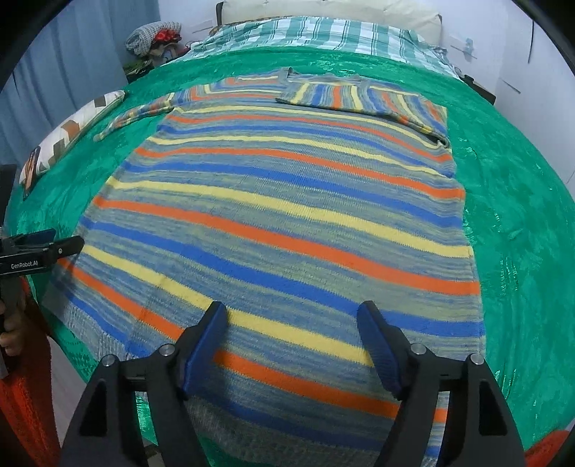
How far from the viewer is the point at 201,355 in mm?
78

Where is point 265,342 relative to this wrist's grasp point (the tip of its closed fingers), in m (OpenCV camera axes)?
(-0.015, 0.015, -0.015)

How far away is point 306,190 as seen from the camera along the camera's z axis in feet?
0.540

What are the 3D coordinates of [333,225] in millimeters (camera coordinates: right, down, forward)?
(29, -16, 147)

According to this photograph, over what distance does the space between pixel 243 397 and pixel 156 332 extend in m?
0.069

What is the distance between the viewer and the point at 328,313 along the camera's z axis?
0.120 m

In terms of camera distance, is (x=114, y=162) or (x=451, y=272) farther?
(x=114, y=162)

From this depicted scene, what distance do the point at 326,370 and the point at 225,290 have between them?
2.94 inches

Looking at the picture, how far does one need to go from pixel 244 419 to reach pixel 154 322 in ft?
0.273

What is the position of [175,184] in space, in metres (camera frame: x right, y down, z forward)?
(-0.107, -0.060, 0.182)

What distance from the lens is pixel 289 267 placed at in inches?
5.30

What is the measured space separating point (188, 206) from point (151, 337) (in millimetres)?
104

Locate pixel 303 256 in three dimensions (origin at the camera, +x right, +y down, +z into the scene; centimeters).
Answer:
(0.9, 0.5, 13.7)

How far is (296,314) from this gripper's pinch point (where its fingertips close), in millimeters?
9

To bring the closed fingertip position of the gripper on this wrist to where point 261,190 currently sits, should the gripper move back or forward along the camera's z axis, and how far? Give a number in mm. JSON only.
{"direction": "forward", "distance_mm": 38}

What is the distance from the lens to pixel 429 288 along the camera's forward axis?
0.121m

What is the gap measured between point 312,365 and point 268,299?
0.045 m

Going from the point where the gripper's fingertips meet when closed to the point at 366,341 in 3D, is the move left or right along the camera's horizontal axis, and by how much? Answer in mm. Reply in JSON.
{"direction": "right", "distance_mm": 36}

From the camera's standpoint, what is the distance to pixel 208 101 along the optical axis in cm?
28.8

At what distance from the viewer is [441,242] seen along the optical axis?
5.31 inches

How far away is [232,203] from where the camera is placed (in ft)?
0.533

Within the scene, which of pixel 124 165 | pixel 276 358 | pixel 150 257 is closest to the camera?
pixel 276 358

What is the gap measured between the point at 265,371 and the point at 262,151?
0.182 metres

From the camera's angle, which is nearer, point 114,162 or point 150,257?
point 150,257

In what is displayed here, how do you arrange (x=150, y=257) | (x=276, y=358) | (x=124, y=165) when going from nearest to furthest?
(x=276, y=358), (x=150, y=257), (x=124, y=165)

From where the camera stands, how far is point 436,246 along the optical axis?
5.27 inches

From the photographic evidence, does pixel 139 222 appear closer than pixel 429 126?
Yes
